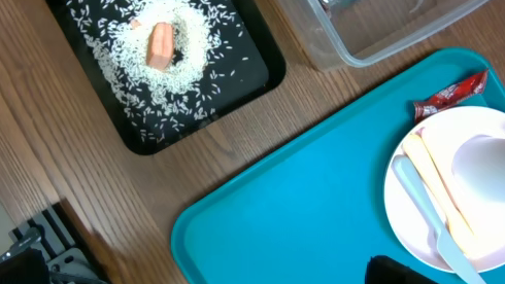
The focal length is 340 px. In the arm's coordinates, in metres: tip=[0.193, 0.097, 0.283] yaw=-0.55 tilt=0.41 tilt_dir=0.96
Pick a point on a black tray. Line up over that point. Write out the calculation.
Black tray: at (258, 77)
Where the gripper would land: (199, 168)
Gap right in the image ≈ 0.065 m
Gap up in the image ≈ 0.105 m
Image right, in the arm's axes = (cos(yaw), sin(yaw)) = (cos(-0.55), sin(-0.55)) = (0.853, -0.523)
Image up, in the arm's axes = (-sin(yaw), cos(yaw)) = (0.523, 0.853)
Move = gap right · image right + gap up · image up = 0.065 · (0.853, -0.523) + 0.105 · (0.523, 0.853) = (0.110, 0.056) m
Goal = tip + move = (0.193, 0.097) + (0.110, 0.056) = (0.303, 0.153) m
Length of the move = √(0.110² + 0.056²) = 0.123 m
Lined up already (within 0.02 m)? 0.123 ≥ 0.02, so no
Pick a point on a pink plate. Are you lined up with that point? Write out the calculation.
Pink plate: at (502, 222)
Where the gripper would land: (199, 168)
Gap right in the image ≈ 0.346 m
Gap up in the image ≈ -0.057 m
Image right, in the arm's axes = (cos(yaw), sin(yaw)) = (cos(-0.55), sin(-0.55)) = (0.853, -0.523)
Image up, in the arm's axes = (-sin(yaw), cos(yaw)) = (0.523, 0.853)
Move = gap right · image right + gap up · image up = 0.346 · (0.853, -0.523) + (-0.057) · (0.523, 0.853) = (0.265, -0.230) m
Goal = tip + move = (0.193, 0.097) + (0.265, -0.230) = (0.458, -0.133) m
Length of the move = √(0.265² + (-0.230)²) = 0.351 m
Lined up (within 0.02 m)? 0.351 ≥ 0.02, so no
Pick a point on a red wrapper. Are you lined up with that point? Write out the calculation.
Red wrapper: at (466, 89)
Where the gripper would land: (199, 168)
Gap right in the image ≈ 0.295 m
Gap up in the image ≈ 0.094 m
Image right, in the arm's axes = (cos(yaw), sin(yaw)) = (cos(-0.55), sin(-0.55)) = (0.853, -0.523)
Image up, in the arm's axes = (-sin(yaw), cos(yaw)) = (0.523, 0.853)
Move = gap right · image right + gap up · image up = 0.295 · (0.853, -0.523) + 0.094 · (0.523, 0.853) = (0.301, -0.074) m
Goal = tip + move = (0.193, 0.097) + (0.301, -0.074) = (0.494, 0.023) m
Length of the move = √(0.301² + (-0.074)²) = 0.310 m
Lined up (within 0.02 m)? 0.310 ≥ 0.02, so no
